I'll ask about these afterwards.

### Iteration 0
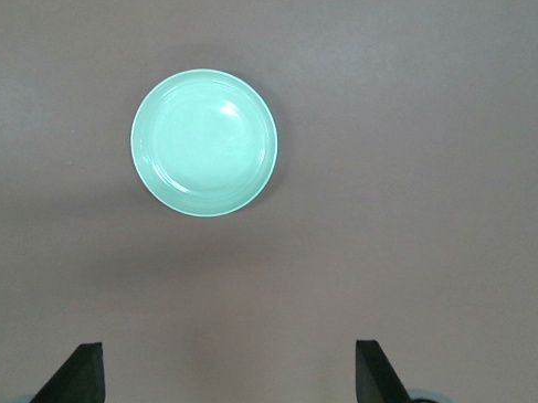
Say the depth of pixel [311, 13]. 22.0 inches
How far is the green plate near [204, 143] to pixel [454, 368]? 20.0 inches
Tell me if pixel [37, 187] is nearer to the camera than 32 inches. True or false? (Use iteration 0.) true
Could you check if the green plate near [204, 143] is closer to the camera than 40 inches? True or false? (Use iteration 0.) true

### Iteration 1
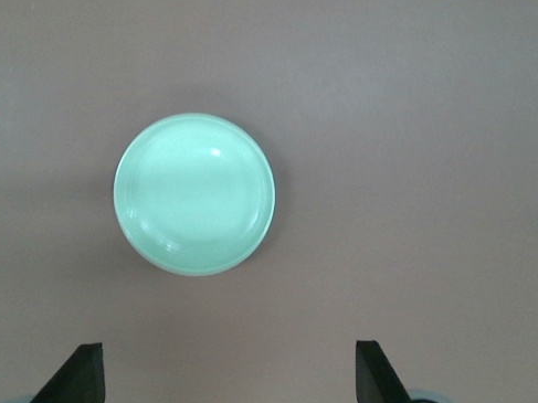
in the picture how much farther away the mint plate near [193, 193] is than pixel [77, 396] 16.4 inches
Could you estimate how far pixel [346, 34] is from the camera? 20.2 inches
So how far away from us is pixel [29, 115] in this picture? 20.7 inches
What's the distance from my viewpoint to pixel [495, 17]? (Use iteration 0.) 21.9 inches

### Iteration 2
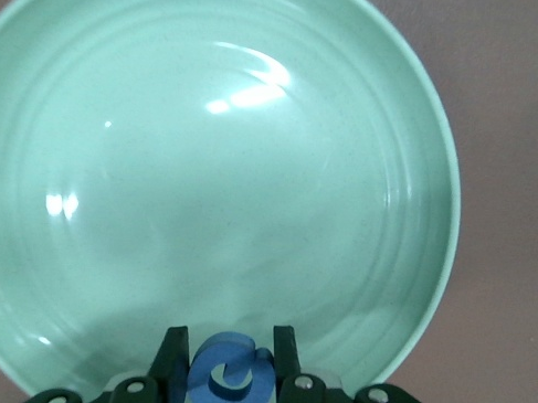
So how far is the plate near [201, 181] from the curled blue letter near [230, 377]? 3.0 inches
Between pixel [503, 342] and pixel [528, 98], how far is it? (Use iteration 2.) 4.4 inches
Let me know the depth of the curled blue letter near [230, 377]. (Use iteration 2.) 5.8 inches

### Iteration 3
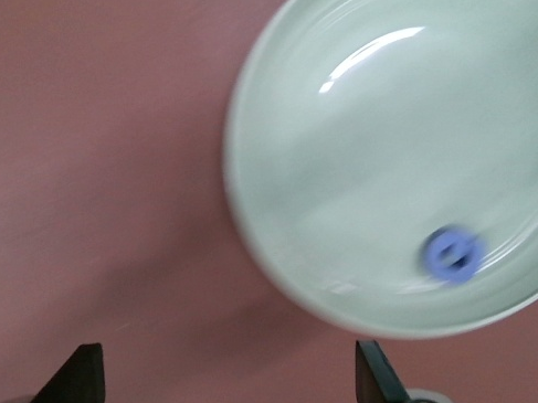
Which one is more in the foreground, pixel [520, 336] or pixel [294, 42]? pixel [294, 42]
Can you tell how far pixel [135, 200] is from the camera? 9.3 inches

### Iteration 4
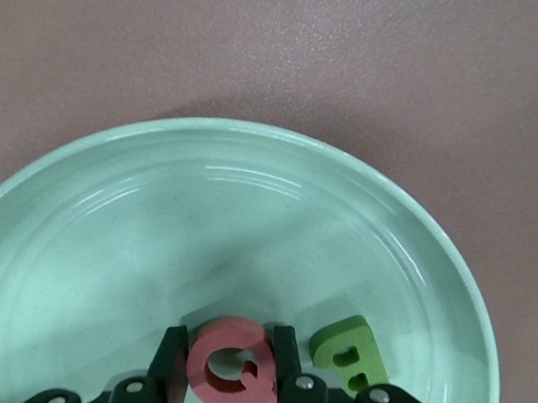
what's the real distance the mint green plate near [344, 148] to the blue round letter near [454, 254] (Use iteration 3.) 3.3 inches
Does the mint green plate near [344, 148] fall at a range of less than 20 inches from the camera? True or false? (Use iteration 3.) true
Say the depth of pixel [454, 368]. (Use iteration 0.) 26.2 inches
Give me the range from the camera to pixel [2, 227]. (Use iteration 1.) 21.7 inches
